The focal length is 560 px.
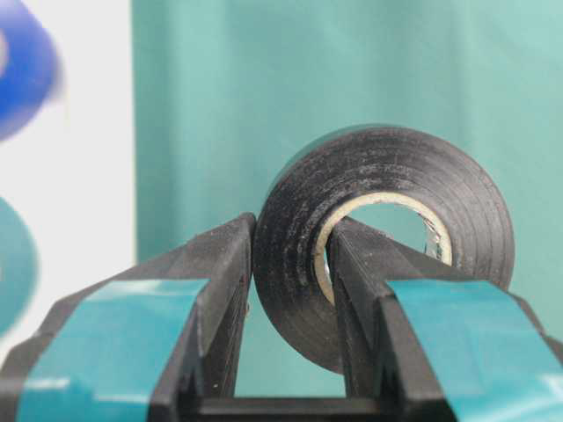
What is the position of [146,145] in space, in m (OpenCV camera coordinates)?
(-0.056, -0.027, 0.247)

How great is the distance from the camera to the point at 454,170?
135 mm

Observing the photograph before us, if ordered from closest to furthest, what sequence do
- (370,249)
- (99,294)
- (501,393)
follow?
(501,393) < (99,294) < (370,249)

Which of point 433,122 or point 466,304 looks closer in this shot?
point 466,304

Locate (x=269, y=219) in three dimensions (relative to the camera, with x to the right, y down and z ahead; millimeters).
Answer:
(-1, 3, 140)

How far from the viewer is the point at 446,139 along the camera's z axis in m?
0.248

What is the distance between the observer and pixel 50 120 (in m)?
0.247

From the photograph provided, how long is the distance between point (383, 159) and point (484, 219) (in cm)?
2.8

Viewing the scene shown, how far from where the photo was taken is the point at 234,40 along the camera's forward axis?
9.99 inches

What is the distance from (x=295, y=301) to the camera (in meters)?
0.143

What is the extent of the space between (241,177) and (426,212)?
0.399ft

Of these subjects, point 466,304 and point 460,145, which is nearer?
point 466,304

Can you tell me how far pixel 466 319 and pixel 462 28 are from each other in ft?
0.686

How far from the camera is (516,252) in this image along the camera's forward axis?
24.4 cm

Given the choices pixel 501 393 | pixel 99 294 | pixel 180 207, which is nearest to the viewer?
pixel 501 393

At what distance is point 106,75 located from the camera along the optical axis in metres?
0.249

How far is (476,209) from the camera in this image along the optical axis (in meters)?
0.135

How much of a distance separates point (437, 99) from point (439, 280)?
0.167 m

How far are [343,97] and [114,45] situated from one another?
105mm

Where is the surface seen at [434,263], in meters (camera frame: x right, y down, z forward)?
(0.033, 0.011, 0.114)

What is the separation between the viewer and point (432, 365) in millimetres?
72

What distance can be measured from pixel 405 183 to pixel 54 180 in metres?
0.167

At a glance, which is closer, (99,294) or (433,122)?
(99,294)
